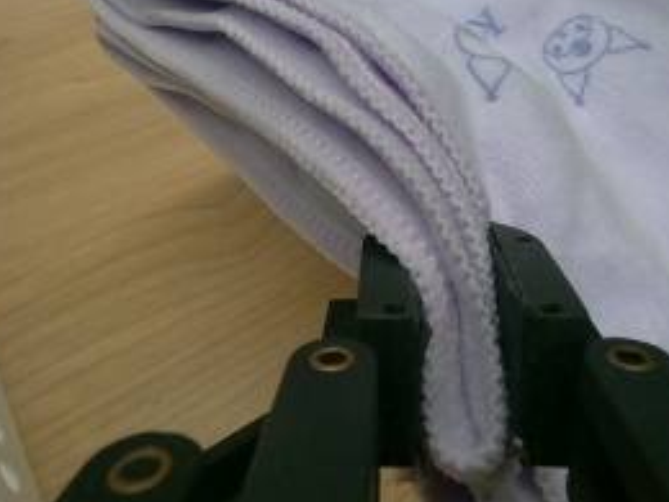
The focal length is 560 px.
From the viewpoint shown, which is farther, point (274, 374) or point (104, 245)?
point (104, 245)

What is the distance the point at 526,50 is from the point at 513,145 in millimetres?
55

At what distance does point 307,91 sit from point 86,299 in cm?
14.4

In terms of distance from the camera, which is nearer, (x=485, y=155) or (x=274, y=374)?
(x=485, y=155)

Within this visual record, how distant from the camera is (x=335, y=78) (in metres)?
0.10

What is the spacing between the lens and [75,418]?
0.18 meters

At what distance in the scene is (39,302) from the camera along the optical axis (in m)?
0.21

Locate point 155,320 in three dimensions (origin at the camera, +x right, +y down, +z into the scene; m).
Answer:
(-0.061, 0.024, 0.200)

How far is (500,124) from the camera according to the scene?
125 mm

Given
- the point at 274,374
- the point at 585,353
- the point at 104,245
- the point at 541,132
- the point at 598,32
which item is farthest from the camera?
the point at 104,245

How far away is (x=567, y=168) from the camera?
125 millimetres

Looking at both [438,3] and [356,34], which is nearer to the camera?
[356,34]

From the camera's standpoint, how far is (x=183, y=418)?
0.591ft

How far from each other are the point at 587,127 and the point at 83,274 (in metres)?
0.18

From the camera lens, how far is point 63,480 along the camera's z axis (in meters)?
0.17

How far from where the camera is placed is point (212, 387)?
18.6 centimetres

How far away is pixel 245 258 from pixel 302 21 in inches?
4.87

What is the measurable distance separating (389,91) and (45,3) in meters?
0.29

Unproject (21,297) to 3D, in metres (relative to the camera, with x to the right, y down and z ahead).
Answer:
(-0.109, 0.016, 0.208)

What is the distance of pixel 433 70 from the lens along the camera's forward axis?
0.12 metres

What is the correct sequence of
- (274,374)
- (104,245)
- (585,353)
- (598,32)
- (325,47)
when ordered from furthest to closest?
(104,245), (274,374), (598,32), (325,47), (585,353)

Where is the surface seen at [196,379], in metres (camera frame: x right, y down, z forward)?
(-0.044, 0.042, 0.187)

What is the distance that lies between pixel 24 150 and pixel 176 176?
68 millimetres
